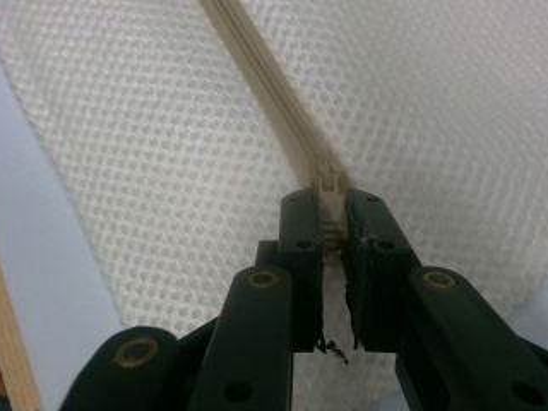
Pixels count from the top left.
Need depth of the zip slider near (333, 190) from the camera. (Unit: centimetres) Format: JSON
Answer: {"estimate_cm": 10.4}
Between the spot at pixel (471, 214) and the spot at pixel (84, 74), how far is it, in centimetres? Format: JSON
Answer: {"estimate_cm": 14.6}
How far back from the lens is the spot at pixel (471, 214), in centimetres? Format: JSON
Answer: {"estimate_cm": 12.1}
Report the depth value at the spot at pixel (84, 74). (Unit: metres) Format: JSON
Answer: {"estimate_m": 0.140}
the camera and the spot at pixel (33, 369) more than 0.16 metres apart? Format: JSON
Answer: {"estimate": false}
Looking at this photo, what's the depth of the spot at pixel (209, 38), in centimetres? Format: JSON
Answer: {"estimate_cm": 13.8}
